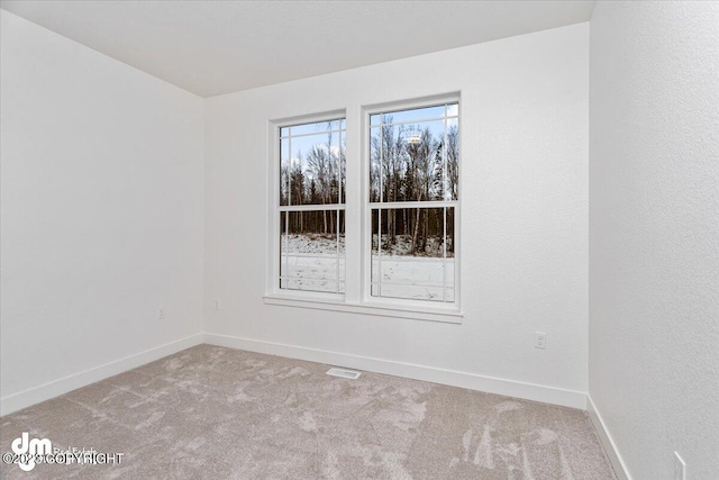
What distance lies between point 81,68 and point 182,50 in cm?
78

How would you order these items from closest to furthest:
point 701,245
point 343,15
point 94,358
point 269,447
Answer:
point 701,245 < point 269,447 < point 343,15 < point 94,358

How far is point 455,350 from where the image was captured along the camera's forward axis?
9.04 ft

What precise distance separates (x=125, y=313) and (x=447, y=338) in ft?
9.16

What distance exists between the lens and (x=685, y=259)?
1162mm

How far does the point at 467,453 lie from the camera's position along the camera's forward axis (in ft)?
6.20

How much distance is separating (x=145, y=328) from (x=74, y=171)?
4.85ft

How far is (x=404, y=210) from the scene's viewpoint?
3102 mm

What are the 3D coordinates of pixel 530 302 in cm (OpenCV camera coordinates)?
(126, 46, 254)

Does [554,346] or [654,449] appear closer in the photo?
[654,449]

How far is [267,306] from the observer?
11.5 ft

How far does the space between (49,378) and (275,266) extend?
1.91 m

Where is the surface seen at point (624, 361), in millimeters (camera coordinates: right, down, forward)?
(1294, 593, 1690)

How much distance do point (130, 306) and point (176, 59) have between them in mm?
2194

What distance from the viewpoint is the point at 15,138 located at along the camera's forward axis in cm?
234

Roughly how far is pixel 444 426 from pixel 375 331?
3.41 feet

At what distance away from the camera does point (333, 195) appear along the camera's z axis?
3.43 metres

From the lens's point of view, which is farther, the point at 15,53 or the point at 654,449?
the point at 15,53

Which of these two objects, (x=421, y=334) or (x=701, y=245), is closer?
(x=701, y=245)

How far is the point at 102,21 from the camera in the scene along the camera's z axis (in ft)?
7.95

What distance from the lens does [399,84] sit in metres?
2.95

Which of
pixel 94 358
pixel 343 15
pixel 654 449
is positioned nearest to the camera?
pixel 654 449

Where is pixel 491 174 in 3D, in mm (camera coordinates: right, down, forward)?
(1008, -498, 2641)
